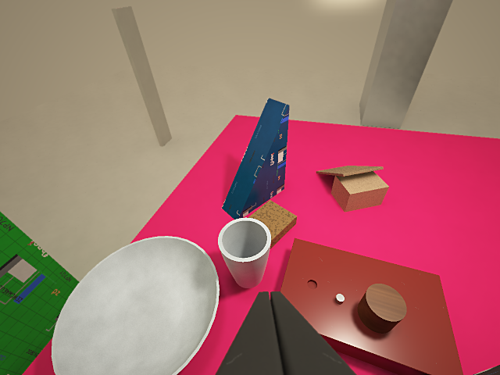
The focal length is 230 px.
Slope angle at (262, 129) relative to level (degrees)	54
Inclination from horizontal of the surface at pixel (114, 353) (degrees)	29
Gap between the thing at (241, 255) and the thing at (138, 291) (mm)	15
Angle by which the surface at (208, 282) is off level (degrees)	52
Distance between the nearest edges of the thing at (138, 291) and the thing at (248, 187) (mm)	105
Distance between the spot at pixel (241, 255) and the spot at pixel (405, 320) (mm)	209
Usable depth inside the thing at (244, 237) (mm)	87
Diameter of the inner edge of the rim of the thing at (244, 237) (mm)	55
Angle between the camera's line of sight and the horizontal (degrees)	41
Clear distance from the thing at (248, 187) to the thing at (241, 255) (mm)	81
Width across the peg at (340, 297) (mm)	9
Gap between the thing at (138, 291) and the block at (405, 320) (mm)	65
